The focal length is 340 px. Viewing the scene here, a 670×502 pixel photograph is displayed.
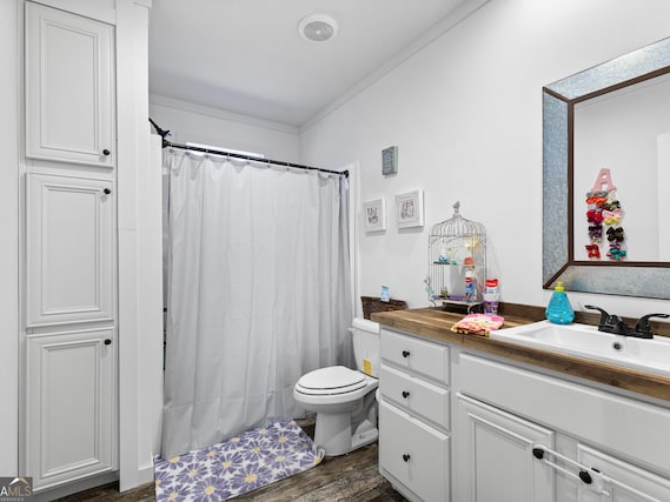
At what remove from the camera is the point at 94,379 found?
1.65m

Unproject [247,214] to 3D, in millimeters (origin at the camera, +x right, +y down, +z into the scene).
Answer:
(-602, -253, 2358)

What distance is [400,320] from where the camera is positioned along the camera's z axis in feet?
5.21

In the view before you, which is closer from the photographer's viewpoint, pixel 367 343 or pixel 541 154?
pixel 541 154

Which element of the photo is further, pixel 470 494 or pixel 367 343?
pixel 367 343

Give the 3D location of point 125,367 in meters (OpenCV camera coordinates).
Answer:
(-1.05, 0.58, 1.71)

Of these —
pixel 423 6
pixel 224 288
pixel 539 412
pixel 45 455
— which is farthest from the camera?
pixel 224 288

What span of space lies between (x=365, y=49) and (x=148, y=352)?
2267 millimetres

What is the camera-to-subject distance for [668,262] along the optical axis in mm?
1208

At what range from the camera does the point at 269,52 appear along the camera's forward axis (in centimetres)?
227

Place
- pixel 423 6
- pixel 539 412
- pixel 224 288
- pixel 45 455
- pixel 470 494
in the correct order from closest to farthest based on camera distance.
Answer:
pixel 539 412
pixel 470 494
pixel 45 455
pixel 423 6
pixel 224 288

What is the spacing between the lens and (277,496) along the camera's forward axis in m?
1.66

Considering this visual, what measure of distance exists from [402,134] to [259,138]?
161 centimetres

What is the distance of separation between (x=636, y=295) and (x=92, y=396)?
2.39 metres

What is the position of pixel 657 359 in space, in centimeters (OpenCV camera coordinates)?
(105, 35, 111)

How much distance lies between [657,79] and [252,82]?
2.41 meters

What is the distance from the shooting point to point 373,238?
2.58m

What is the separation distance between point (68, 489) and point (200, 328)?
0.95 metres

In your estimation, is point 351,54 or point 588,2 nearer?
point 588,2

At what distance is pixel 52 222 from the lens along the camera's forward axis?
1567mm

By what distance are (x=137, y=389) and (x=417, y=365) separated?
1401 millimetres

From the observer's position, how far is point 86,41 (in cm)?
164

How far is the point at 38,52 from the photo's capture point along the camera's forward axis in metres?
1.54
